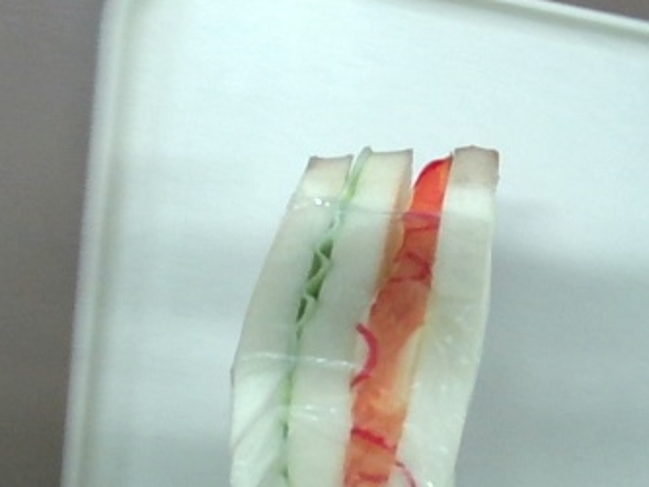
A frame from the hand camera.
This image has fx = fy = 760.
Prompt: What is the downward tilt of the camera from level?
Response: 81°

